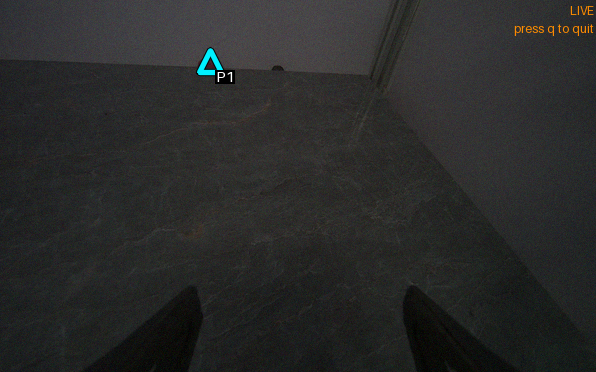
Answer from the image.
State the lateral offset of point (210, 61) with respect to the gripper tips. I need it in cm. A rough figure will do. 16 centimeters left
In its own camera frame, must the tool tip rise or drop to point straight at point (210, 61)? up
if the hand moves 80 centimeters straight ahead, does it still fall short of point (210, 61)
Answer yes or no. no
